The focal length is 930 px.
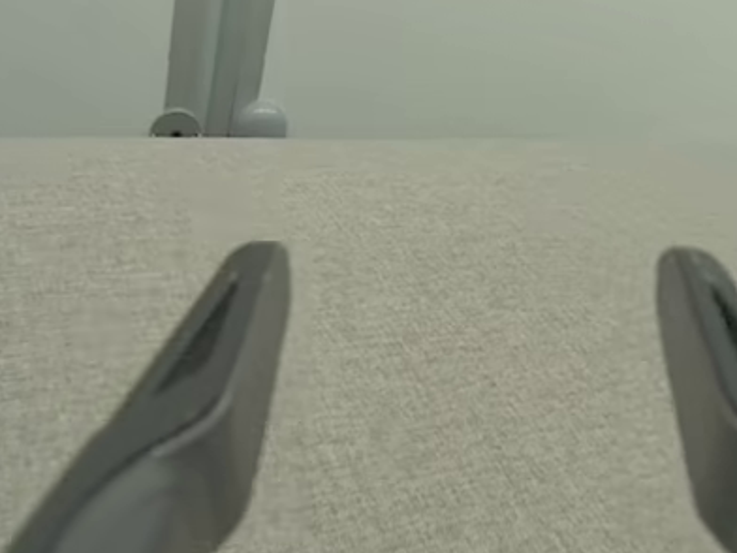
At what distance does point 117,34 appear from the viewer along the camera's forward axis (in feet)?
2.062

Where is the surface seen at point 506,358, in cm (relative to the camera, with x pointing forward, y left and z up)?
(27.9, -4.3, -2.5)

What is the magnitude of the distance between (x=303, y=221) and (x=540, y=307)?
8.9 cm

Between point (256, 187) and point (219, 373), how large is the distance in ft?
0.890

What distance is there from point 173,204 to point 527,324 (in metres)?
0.130

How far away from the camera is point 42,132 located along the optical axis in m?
0.644

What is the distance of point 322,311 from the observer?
281 mm

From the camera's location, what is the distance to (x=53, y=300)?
0.863 feet

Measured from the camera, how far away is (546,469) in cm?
24.2

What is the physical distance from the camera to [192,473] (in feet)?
0.255

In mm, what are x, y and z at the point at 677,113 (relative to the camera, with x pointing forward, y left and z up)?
(871, -304, 160)

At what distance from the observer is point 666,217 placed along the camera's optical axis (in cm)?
39.7

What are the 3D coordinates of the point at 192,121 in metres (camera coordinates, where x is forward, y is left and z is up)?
(0.684, 0.129, 0.116)

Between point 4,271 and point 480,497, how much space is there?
14.9 centimetres

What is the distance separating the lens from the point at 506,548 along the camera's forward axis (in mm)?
218

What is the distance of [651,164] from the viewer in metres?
0.460
